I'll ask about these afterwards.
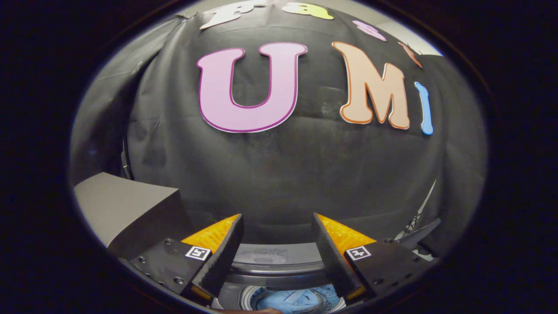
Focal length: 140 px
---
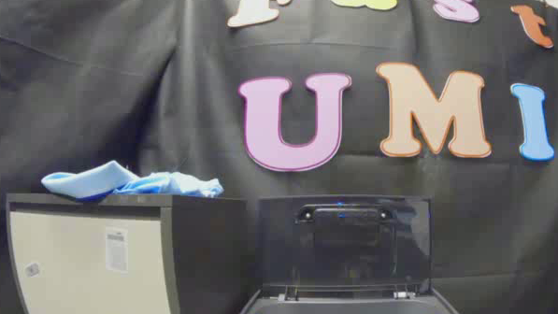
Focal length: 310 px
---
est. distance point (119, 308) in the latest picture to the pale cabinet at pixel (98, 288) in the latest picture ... 4 centimetres
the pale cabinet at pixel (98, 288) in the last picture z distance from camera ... 31 centimetres
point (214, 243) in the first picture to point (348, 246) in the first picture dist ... 10 centimetres
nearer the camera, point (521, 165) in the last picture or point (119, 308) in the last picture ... point (119, 308) in the last picture
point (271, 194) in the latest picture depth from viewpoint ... 81 centimetres
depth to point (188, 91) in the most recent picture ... 94 centimetres
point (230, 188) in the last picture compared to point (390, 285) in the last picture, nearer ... point (390, 285) in the last picture
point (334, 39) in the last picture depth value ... 88 centimetres
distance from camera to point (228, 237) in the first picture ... 10 centimetres
